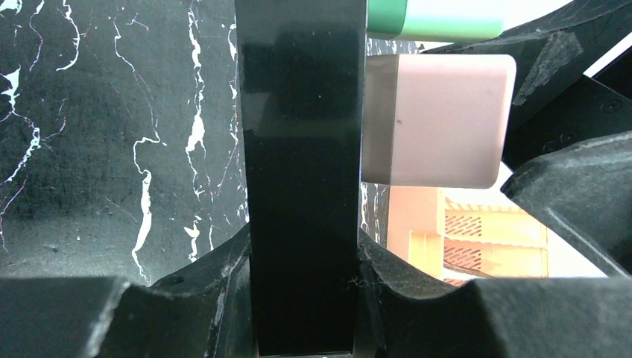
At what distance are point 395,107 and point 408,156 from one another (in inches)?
0.68

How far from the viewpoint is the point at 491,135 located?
0.346 ft

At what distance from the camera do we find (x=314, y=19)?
2.91 inches

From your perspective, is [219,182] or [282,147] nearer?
[282,147]

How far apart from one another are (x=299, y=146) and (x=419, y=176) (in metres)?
0.050

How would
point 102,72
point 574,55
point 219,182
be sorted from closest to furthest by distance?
point 574,55 < point 102,72 < point 219,182

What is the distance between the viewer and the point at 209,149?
0.239 meters

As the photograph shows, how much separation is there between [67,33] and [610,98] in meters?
0.254

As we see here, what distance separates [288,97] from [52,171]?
143mm

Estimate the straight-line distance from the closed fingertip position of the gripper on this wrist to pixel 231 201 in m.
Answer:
0.124

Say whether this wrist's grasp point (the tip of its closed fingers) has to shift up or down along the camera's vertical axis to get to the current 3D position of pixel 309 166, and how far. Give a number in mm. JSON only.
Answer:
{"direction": "up", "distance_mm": 22}

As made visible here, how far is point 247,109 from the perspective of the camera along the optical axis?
0.258 feet

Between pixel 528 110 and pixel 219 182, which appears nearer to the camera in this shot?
pixel 528 110

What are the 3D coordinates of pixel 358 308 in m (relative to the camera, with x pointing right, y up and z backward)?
(0.015, -0.040, -0.101)

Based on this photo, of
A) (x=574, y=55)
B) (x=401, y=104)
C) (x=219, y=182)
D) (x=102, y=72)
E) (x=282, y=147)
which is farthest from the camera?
(x=219, y=182)

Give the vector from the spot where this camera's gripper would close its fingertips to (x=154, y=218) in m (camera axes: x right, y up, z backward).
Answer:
(-0.095, -0.005, -0.051)

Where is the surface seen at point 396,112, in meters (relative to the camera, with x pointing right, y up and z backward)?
(0.028, 0.023, -0.105)

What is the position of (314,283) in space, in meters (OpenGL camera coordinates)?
(0.001, -0.030, -0.095)

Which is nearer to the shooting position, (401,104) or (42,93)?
(401,104)

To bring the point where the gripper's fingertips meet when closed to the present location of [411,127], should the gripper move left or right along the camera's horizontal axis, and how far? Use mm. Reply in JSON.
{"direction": "right", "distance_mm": 36}

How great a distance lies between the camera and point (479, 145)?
4.20 inches

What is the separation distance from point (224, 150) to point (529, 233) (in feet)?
2.494

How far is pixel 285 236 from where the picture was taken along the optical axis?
0.090 m

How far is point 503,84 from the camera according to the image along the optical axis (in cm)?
10.1

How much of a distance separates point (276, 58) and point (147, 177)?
0.505 ft

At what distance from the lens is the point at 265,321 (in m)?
0.098

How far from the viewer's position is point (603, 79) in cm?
14.7
